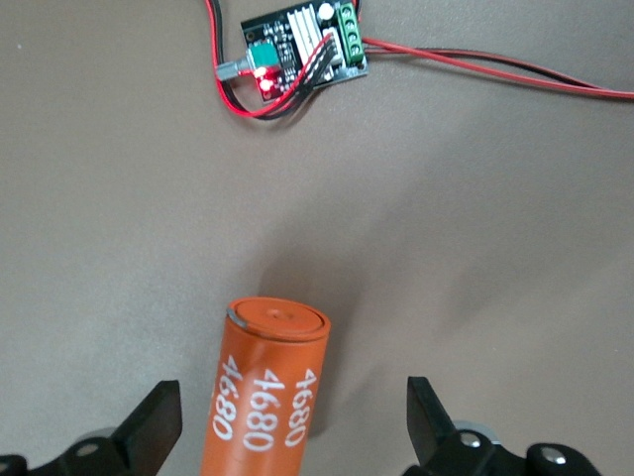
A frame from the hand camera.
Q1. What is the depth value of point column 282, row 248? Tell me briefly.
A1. Around 186 mm.

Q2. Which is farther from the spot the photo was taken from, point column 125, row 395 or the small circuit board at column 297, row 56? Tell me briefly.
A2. My answer is point column 125, row 395.

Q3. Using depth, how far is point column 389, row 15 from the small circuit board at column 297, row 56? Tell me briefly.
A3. Somewhere around 46 mm.

